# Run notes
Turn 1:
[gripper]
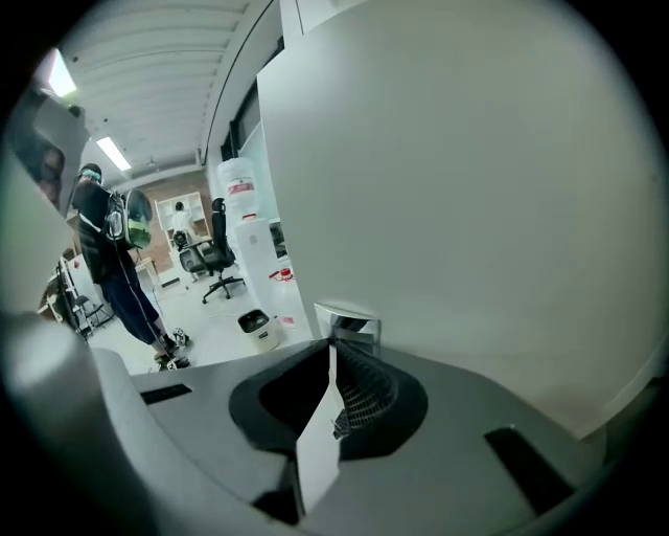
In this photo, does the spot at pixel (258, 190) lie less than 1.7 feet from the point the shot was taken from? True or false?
false

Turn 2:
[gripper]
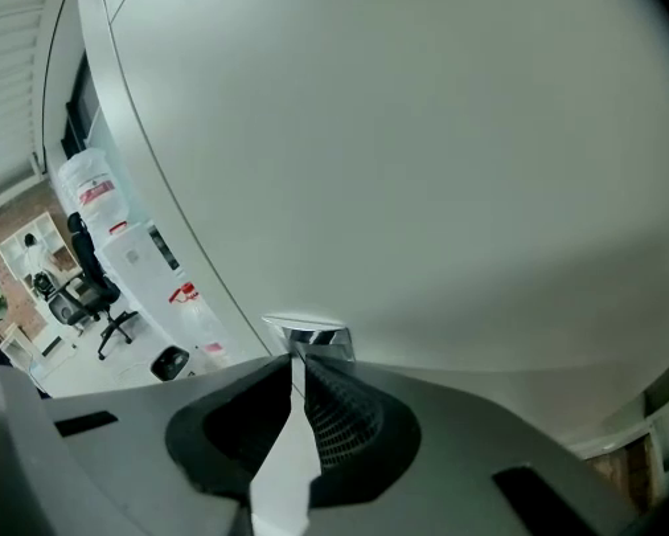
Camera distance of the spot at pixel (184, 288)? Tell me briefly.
It's about 2.5 feet away.

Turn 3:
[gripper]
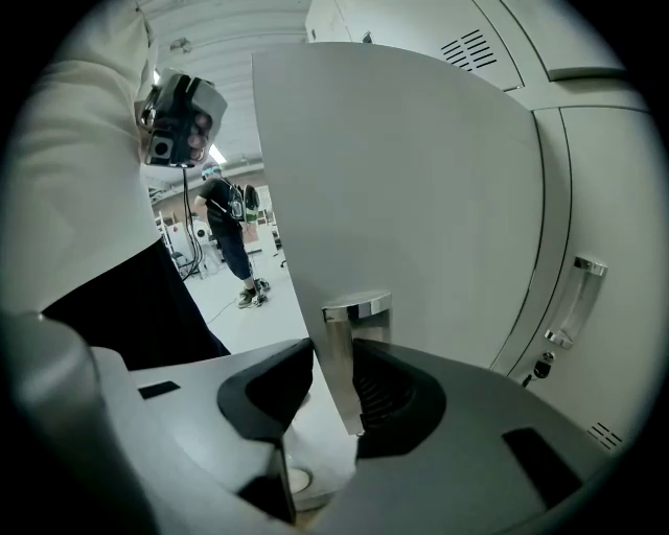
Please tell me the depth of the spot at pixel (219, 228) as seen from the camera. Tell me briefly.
Estimated at 4.4 feet.

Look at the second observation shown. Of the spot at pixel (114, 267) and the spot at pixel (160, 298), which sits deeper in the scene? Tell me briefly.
Looks like the spot at pixel (160, 298).

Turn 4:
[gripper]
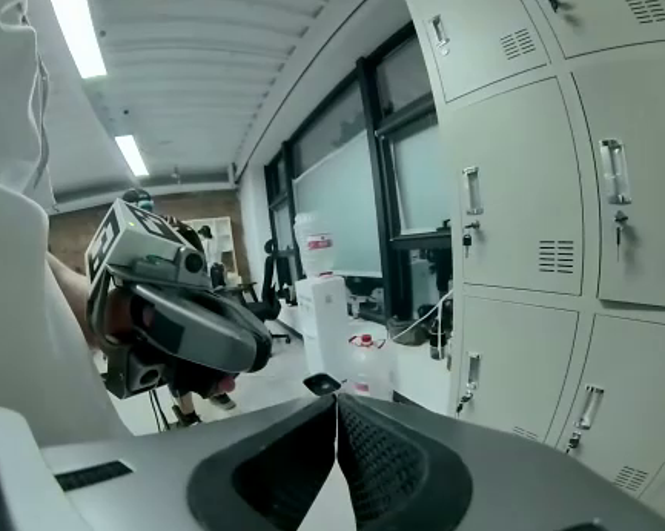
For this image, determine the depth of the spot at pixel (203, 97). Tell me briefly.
I'd estimate 6.9 feet.

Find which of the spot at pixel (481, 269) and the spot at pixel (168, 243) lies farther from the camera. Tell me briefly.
Looks like the spot at pixel (481, 269).

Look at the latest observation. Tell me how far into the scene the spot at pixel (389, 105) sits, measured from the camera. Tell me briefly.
Approximately 5.3 feet.

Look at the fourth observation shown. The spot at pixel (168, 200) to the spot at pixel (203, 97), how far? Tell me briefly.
Just about 8.0 feet.

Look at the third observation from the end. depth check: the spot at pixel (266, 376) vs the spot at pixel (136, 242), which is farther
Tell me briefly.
I'd go with the spot at pixel (136, 242).

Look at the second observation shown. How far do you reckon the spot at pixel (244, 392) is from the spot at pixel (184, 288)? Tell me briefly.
Somewhere around 3.1 feet.

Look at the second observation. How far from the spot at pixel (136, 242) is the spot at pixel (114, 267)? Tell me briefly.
Somewhere around 0.6 feet.

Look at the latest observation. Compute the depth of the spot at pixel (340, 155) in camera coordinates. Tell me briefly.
7.3 feet from the camera.

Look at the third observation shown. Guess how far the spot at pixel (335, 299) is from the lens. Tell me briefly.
It's 0.3 feet away.

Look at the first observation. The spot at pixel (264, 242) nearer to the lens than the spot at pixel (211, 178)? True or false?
true

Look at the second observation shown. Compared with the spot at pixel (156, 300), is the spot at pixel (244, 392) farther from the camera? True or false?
false

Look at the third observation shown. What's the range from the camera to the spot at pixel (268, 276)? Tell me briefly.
Estimated at 8.2 feet.

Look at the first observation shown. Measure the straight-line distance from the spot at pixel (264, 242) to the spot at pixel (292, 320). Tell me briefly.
It's about 2.1 feet.

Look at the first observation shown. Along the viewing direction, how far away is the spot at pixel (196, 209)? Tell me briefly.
I'd say 9.8 feet.

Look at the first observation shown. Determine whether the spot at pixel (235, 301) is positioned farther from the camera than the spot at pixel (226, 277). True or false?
false

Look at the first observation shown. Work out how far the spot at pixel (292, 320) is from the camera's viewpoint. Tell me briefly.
It's about 3.2 feet away.

